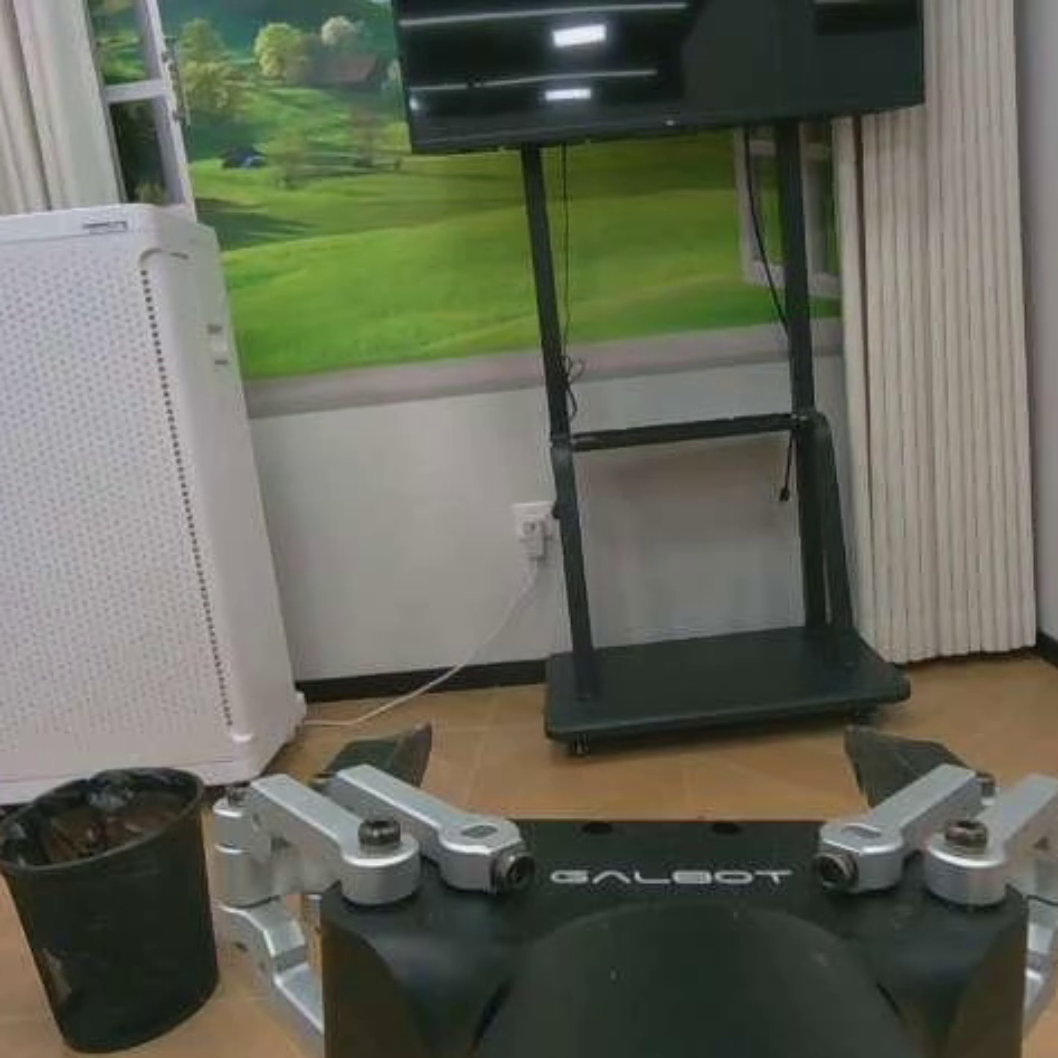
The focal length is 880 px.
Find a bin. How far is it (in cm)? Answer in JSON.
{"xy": [106, 907], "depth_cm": 98.1}
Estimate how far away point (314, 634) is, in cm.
207.2
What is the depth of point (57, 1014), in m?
1.036
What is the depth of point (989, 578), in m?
1.874
